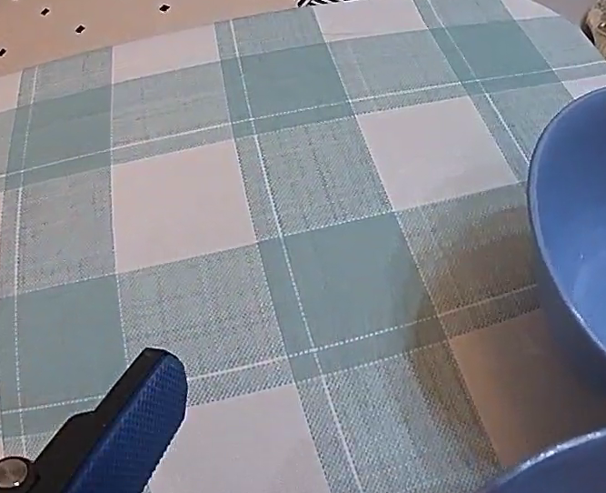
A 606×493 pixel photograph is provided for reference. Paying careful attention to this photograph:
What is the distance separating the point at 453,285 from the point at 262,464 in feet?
0.458

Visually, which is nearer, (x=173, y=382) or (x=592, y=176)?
(x=173, y=382)

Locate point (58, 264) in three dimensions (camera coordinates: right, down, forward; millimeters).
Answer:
(-146, 13, 309)

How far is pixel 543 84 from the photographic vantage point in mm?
376

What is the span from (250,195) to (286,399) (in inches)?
4.91

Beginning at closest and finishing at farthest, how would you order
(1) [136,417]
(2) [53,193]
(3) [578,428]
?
(1) [136,417], (3) [578,428], (2) [53,193]

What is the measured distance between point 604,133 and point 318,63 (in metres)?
0.213

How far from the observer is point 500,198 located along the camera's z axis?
0.324m

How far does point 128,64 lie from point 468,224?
0.274 metres

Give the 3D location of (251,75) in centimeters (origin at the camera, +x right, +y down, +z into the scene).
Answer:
(-3.9, -11.9, 38.4)

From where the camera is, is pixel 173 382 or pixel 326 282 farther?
pixel 326 282

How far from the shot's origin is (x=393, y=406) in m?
0.264

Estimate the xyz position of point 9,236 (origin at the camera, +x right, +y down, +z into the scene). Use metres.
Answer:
(-0.187, -0.002, 0.319)

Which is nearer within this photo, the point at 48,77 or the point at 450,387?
the point at 450,387

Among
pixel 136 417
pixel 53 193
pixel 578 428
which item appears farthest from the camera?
pixel 53 193

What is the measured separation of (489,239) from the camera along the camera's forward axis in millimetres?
310

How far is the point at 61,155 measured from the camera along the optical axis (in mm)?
352

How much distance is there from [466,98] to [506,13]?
0.122m

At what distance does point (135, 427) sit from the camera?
92 millimetres

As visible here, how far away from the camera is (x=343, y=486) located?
9.62 inches

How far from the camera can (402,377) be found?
0.890ft

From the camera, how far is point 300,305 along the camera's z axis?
29.4cm

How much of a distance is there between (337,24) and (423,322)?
0.826ft
